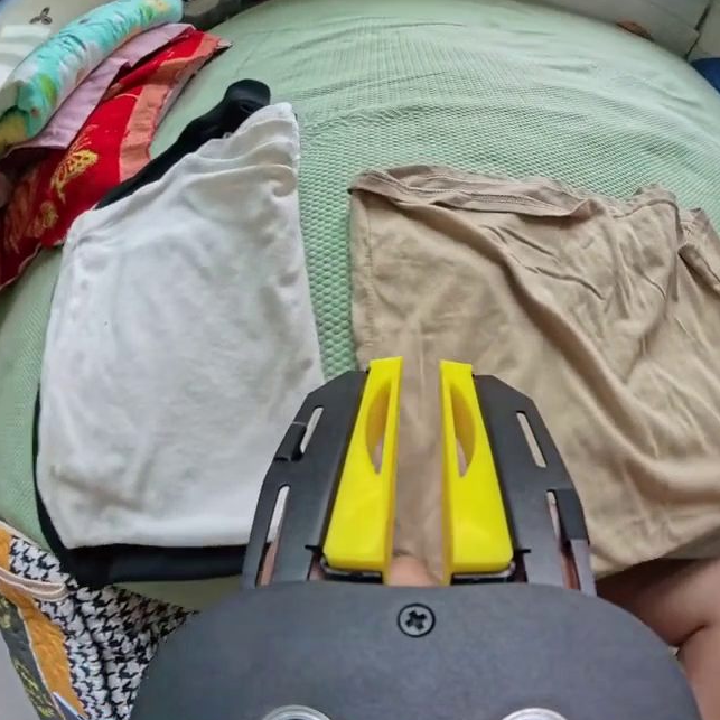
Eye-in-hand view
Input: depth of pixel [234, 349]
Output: It's 21.7 cm away.
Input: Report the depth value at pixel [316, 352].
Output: The depth is 21.8 cm.
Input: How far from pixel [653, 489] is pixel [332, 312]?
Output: I get 32.8 cm.
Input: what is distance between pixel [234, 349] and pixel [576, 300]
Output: Around 28.5 cm.
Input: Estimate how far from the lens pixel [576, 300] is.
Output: Its depth is about 23.7 cm.
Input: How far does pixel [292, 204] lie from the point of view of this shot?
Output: Approximately 21.4 cm.
